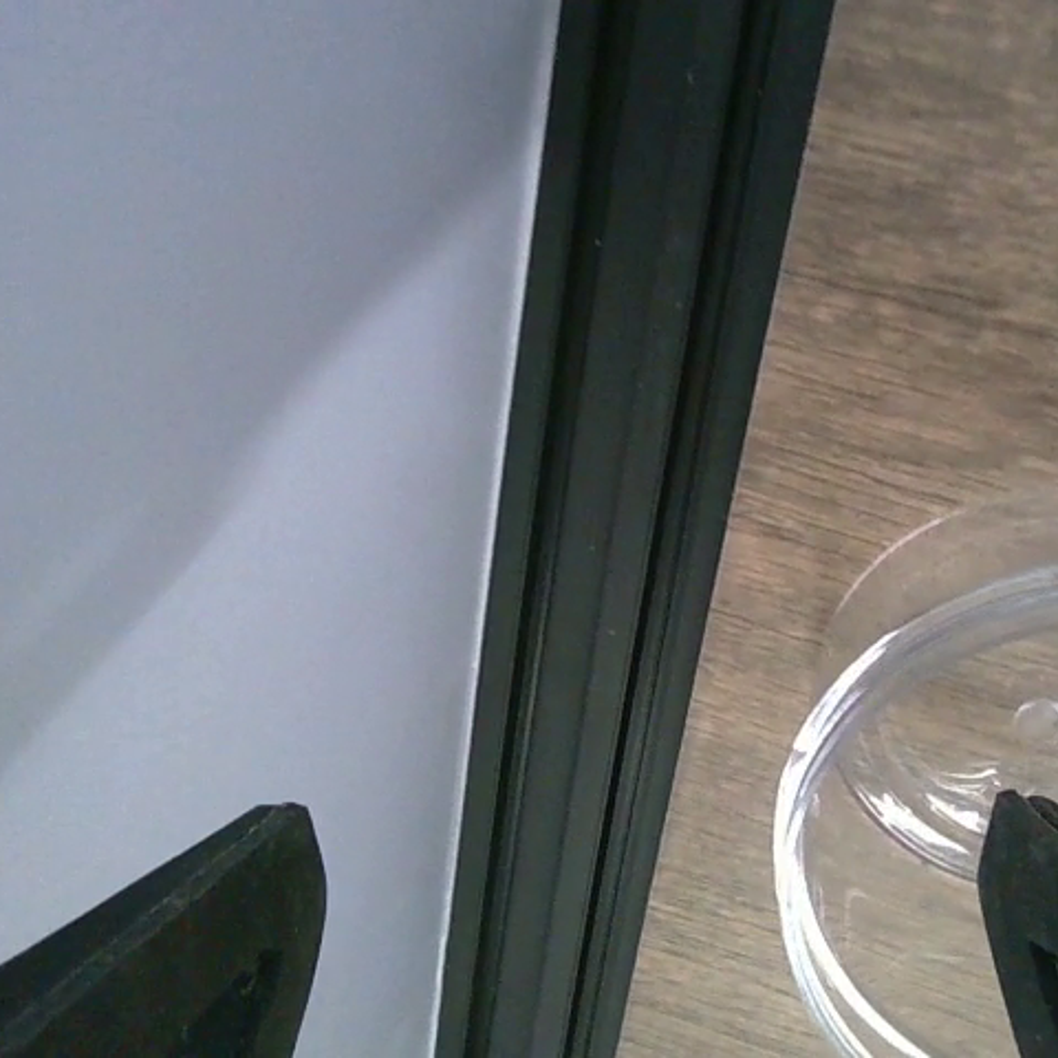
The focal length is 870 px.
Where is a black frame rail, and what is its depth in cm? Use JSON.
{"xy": [640, 508], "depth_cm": 17.3}
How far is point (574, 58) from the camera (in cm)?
15.9
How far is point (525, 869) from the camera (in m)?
0.20
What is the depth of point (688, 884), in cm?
19.0
